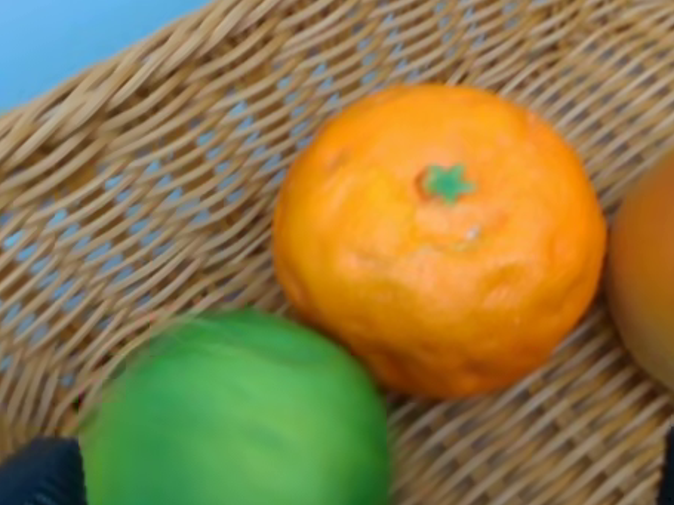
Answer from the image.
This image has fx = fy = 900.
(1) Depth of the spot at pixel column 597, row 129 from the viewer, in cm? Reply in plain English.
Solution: In this image, the depth of the spot at pixel column 597, row 129 is roughly 25.3 cm.
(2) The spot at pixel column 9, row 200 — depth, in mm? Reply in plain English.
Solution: The z-distance from the camera to the spot at pixel column 9, row 200 is 206 mm.
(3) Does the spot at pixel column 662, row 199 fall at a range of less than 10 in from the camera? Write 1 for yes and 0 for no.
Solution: 1
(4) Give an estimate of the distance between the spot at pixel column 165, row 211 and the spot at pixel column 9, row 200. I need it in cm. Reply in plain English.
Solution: Straight-line distance, the spot at pixel column 165, row 211 to the spot at pixel column 9, row 200: 3.8 cm.
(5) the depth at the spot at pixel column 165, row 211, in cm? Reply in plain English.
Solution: Along the camera's viewing axis, the spot at pixel column 165, row 211 is 22.9 cm out.
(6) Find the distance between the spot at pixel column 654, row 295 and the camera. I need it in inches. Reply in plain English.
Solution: Measured from the camera, the spot at pixel column 654, row 295 is 7.5 in away.
